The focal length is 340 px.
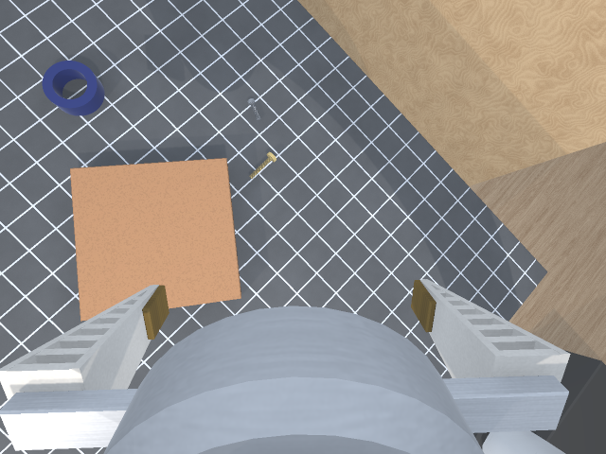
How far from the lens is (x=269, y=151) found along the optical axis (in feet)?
1.268

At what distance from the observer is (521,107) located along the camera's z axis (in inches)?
26.35

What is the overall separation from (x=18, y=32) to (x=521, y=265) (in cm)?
63.6

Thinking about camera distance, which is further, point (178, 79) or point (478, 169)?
point (478, 169)

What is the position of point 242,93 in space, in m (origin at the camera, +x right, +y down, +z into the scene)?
(-0.070, -0.155, 0.388)

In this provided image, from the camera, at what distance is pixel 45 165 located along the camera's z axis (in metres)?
0.345

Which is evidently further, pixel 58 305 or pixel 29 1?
pixel 29 1

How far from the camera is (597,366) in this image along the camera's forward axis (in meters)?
1.016

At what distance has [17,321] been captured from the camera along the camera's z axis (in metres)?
0.328

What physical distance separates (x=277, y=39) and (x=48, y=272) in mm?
358

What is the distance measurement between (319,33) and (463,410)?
0.435 metres

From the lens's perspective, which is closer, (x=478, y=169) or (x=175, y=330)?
(x=175, y=330)

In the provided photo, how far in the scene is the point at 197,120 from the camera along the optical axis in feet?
1.233

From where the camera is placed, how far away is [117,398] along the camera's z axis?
0.076 metres

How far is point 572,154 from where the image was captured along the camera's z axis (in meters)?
1.432

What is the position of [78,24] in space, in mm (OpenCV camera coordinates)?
(-244, -220, 364)

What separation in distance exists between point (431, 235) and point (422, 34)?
0.529m
